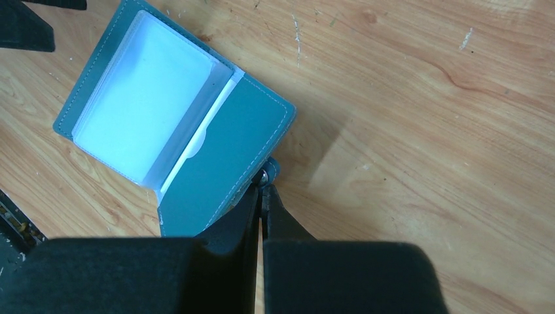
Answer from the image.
Work out how much farther the spot at <86, 28> lies from the camera than the spot at <383, 139> does. Reply in plain English.
Along the optical axis, the spot at <86, 28> is offset behind the spot at <383, 139> by 0.074 m.
Estimate the extra distance from the camera to the spot at <35, 59> compared with the spot at <506, 207>. Reply in plain English.
Behind the spot at <506, 207>, at a greater camera distance, sits the spot at <35, 59>, by 0.111 m.
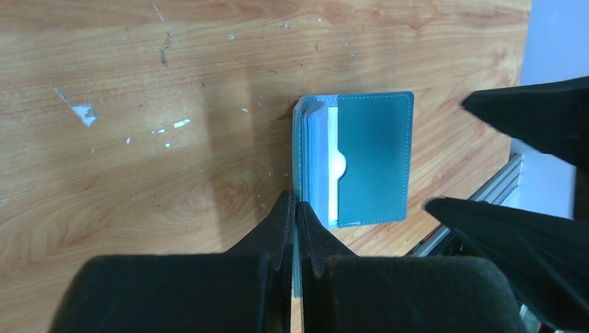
Work out how much farther the spot at <289, 109> lies from the camera than the spot at <206, 161> does. Reply in plain English.
Along the optical axis, the spot at <289, 109> is offset behind the spot at <206, 161> by 0.031 m.
Estimate the extra distance from the camera to the spot at <519, 36> compared with the spot at <310, 184>. Reply in plain English.
Behind the spot at <310, 184>, at a greater camera distance, sits the spot at <519, 36>, by 0.320 m.
